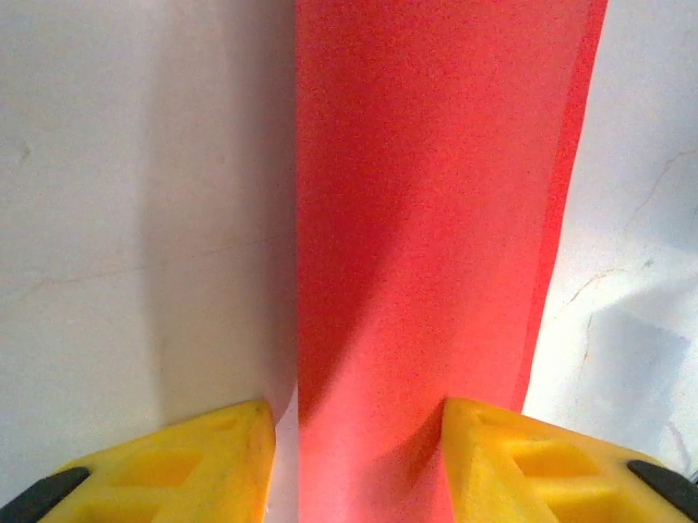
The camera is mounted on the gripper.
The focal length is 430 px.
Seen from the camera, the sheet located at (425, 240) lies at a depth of 9.3 cm.
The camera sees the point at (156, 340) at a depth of 7.6 cm.
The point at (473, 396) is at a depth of 12.5 cm.
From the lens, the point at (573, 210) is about 13.2 cm away.
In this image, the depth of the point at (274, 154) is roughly 7.7 cm.
